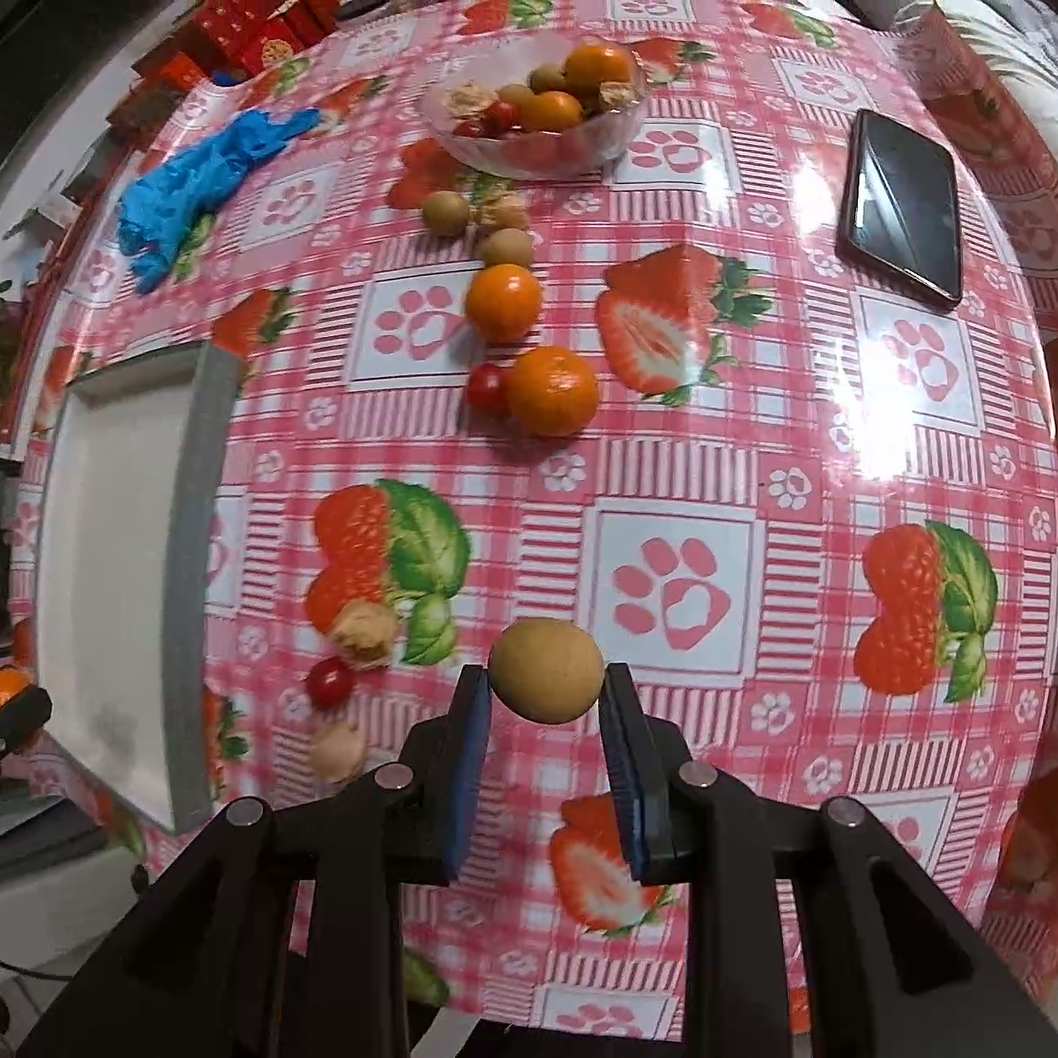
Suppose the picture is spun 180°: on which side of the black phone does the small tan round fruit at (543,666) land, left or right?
right
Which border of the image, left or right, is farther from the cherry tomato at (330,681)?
right
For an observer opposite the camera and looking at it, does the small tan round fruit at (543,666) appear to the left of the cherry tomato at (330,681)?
yes
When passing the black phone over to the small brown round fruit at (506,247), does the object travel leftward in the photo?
yes
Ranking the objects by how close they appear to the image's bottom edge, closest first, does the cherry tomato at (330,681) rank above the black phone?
yes
